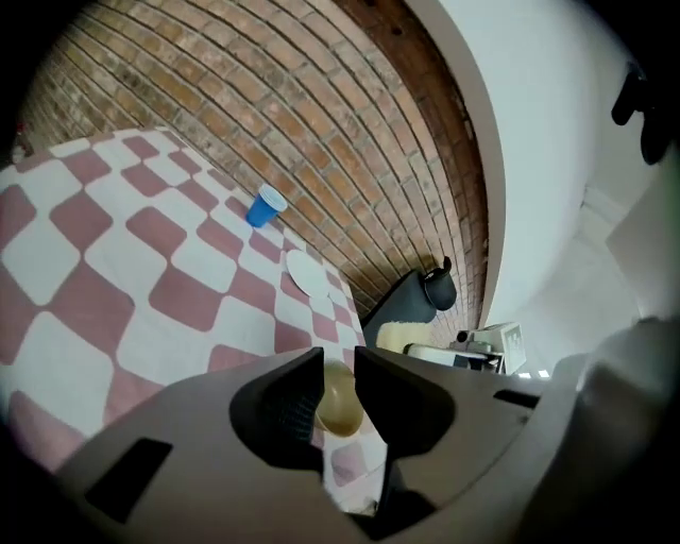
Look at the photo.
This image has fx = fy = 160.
[INFO] which farther the point at (443, 315) or the point at (244, 200): The point at (443, 315).
[INFO] the point at (452, 373) camera distance: 5.2 cm.
[INFO] the point at (324, 292) depth from viewpoint: 45.4 cm.
[INFO] the point at (443, 315) distance from the point at (341, 137): 143.4 cm.
[INFO] the point at (203, 190) observed depth: 26.4 cm.
[INFO] distance camera to the point at (267, 250): 35.4 cm.
[INFO] depth reading for the point at (341, 137): 36.3 cm.
[INFO] the point at (267, 250) to the point at (203, 190) straight line: 19.7 cm.
